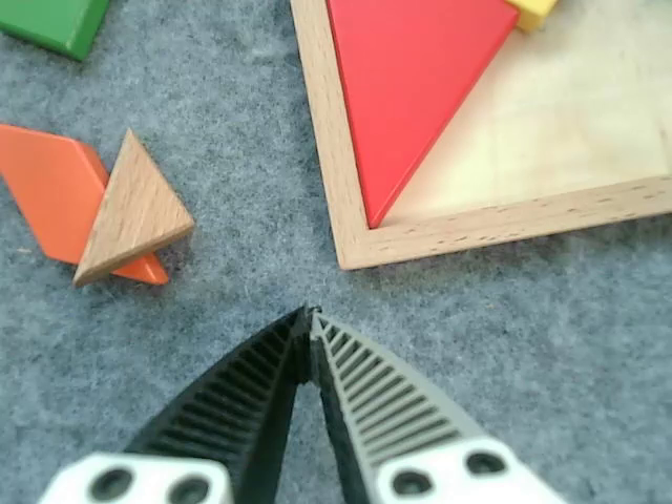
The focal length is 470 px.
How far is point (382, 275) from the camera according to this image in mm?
133

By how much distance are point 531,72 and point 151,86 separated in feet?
0.362

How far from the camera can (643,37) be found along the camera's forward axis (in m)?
0.125

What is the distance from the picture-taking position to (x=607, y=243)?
0.411 feet

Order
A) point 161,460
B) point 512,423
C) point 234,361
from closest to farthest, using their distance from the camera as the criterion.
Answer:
point 161,460, point 234,361, point 512,423

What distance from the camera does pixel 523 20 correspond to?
124mm

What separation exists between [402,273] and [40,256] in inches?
4.35

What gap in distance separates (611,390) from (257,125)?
121mm

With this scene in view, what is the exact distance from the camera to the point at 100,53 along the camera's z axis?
14.8 cm

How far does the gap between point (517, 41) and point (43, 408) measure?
0.174m

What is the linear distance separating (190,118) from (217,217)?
0.032 m

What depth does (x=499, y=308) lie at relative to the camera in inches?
5.04

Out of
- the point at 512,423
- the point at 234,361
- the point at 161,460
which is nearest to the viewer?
the point at 161,460

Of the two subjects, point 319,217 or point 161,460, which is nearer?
point 161,460

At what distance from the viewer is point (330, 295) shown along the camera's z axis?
0.135 metres

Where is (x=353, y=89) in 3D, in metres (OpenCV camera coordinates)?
(0.005, -0.044, 0.127)

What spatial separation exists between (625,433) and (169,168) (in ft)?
0.476

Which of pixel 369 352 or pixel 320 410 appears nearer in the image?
pixel 369 352

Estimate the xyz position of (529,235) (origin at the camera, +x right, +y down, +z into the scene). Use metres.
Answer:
(0.049, -0.004, 0.120)

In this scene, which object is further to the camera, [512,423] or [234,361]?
[512,423]

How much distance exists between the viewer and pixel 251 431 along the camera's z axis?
87 millimetres

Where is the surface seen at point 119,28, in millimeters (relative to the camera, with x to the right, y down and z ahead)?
(-67, -70, 148)

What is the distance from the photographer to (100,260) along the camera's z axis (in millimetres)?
121
